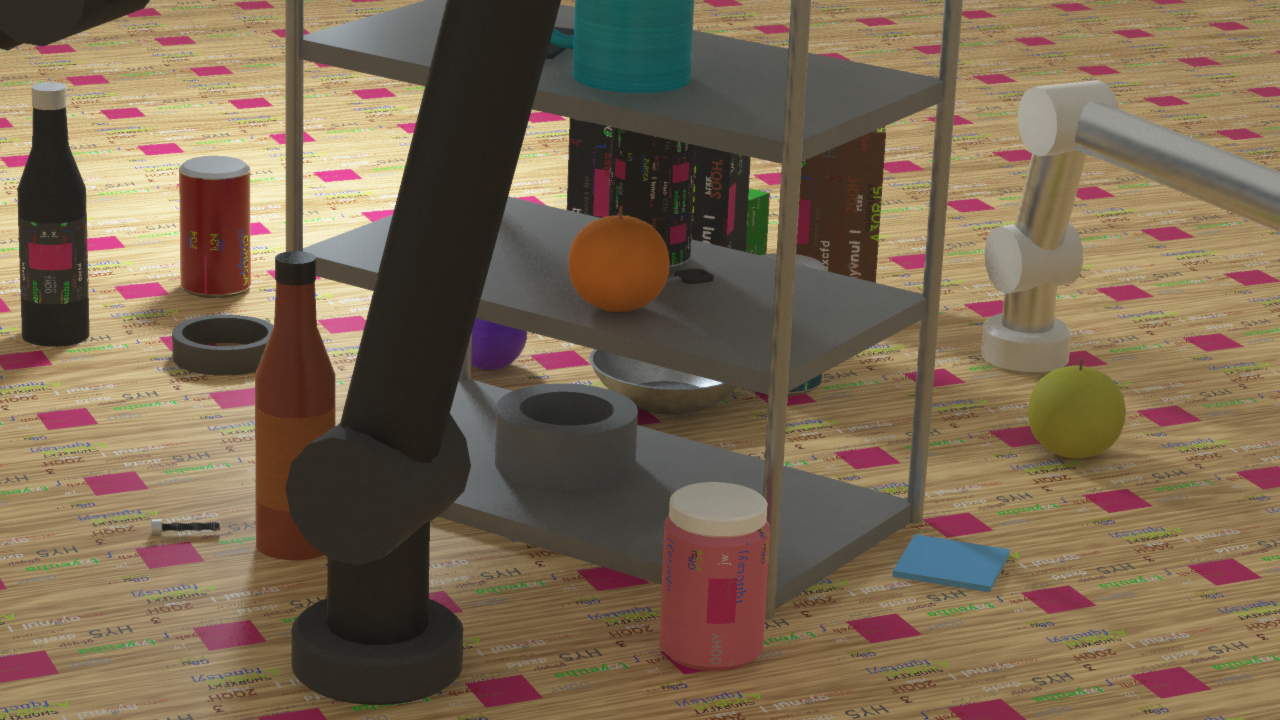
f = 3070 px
Straight-line distance, the bottle at pixel (52, 229) to the surface at (435, 316): 79 cm.
Relative to the camera, the bottle at pixel (52, 229) sits at a depth of 270 cm.
Of the surface at (654, 503) and the surface at (435, 316), the camera is closer to the surface at (435, 316).
From where the picture was taken, the surface at (1242, 659) is about 222 cm away.
Of the surface at (343, 603) and the surface at (471, 362), the lower depth value goes to the surface at (343, 603).
The distance from the camera to the tile at pixel (951, 563) is 235 cm.
The camera's distance to the jar at pixel (714, 576) comes out to 214 cm.
